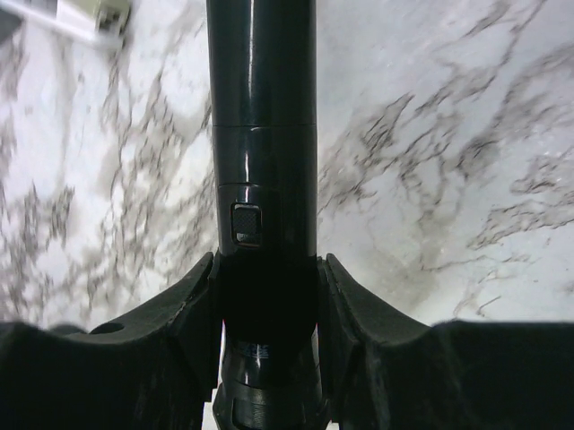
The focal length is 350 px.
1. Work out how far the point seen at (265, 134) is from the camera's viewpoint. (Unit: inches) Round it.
4 inches.
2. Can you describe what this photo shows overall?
A glossy black cylindrical object with a small square feature on its side runs down the middle of the view, between two black gripper fingers. Behind it is a pale surface with grey marble-like veining. Part of a pale object with a dark piece shows at the top left corner.
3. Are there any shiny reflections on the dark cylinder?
Yes, faint light reflections show along its glossy surface.
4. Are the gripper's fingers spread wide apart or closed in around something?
They are closed in around the black cylindrical object.
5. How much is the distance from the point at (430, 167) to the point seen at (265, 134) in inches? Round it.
5 inches.
